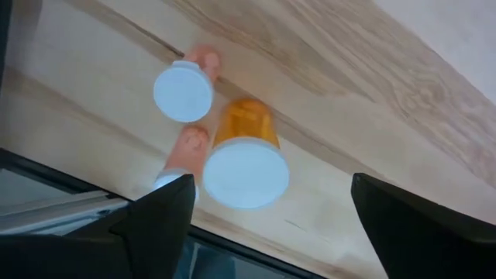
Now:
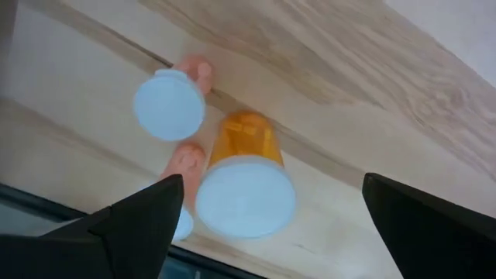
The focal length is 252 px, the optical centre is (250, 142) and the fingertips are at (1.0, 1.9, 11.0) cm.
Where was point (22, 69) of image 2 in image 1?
[44, 51]
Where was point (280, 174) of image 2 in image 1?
[276, 155]
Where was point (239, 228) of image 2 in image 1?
[237, 199]
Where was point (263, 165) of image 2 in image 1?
[261, 147]
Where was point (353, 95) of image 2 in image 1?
[345, 87]
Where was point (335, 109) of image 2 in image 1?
[329, 100]
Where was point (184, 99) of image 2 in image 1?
[197, 87]
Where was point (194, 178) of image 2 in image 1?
[199, 157]
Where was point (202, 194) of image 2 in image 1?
[207, 168]
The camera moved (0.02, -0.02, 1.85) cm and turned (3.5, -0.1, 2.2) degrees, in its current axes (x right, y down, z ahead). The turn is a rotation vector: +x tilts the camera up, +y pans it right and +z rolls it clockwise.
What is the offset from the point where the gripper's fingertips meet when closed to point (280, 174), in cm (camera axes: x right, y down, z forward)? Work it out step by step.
Match in image 1: (276, 155)
Lens distortion: small
With the camera's turn undone = (276, 155) rotated by (-3.5, 0.1, -2.2) degrees = (277, 169)
Disparity in y = 169 - 174 = -5 px, too small to triangulate
Estimated depth ≈ 10.7 cm
Right of the camera = (x - centre x) · depth / focal length = (280 - 250) · 10.7 / 252 = 1.3 cm
Down from the camera = (y - centre y) · depth / focal length = (174 - 142) · 10.7 / 252 = 1.4 cm
From the fingertips = (right, down, depth) - fingertips = (1.3, 1.4, 10.7) - (1.0, 1.9, 11.0) = (0.3, -0.5, -0.3) cm
If I closed now, would that point be between the fingertips? yes
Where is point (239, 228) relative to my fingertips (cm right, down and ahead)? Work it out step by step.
Match in image 1: (237, 199)
Lens distortion: small
With the camera's turn undone = (237, 199) rotated by (-3.5, 0.1, -2.2) degrees = (240, 216)
Disparity in y = 216 - 228 = -12 px
Pixels from centre = 216 - 142 = 74 px
Depth = (focal length · move down - pixels from centre · move ahead) / disparity = (252 · (-0.02) - 74 · 1.85) / (-12) = (-5.04 - 136.9) / (-12) = -141.94 / (-12) = 11.8 cm
Right of the camera = (x - centre x) · depth / focal length = (239 - 250) · 11.8 / 252 = -0.5 cm
Down from the camera = (y - centre y) · depth / focal length = (228 - 142) · 11.8 / 252 = 4.0 cm
From the fingertips = (right, down, depth) - fingertips = (-0.5, 4.0, 11.8) - (1.0, 1.9, 11.0) = (-1.5, 2.1, 0.8) cm
If I closed now, would that point be between the fingertips? no
